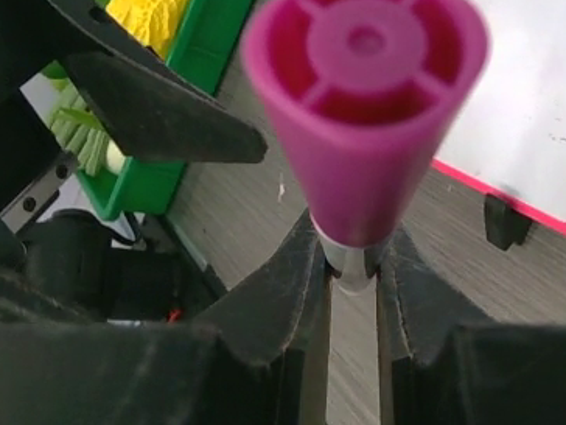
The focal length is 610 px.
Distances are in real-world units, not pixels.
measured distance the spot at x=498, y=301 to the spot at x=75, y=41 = 237 millimetres
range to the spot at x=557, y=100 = 240 millimetres
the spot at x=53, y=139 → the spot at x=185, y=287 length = 304 millimetres
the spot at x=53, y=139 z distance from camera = 272 millimetres
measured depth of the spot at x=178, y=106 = 239 millimetres
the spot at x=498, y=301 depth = 317 millimetres
